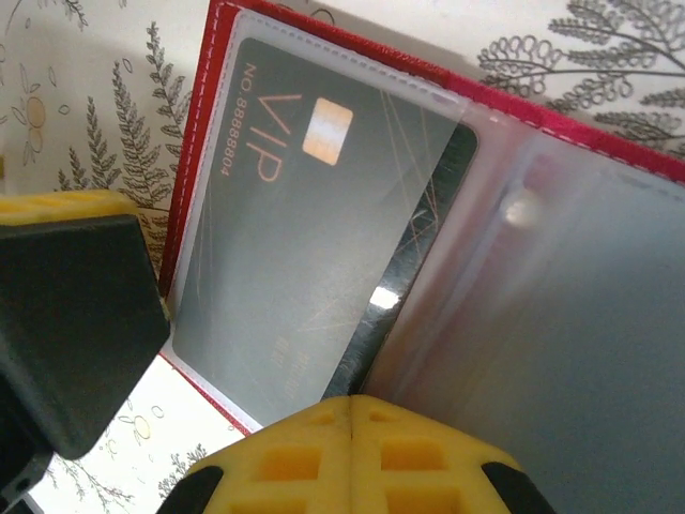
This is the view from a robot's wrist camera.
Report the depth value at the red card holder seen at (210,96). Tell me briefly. In camera coordinates, the red card holder seen at (210,96) has a depth of 103 mm.
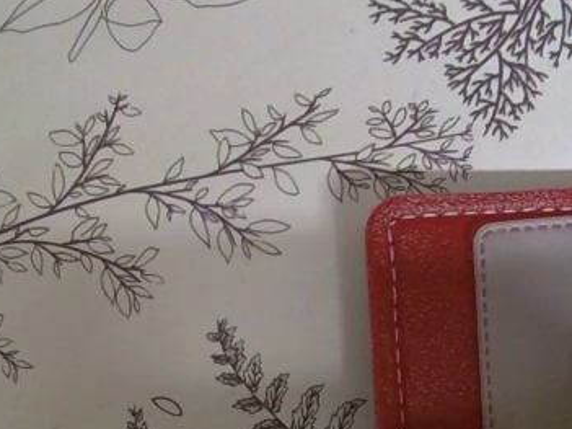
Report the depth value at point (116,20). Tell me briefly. In camera coordinates, point (116,20) has a depth of 105 mm.
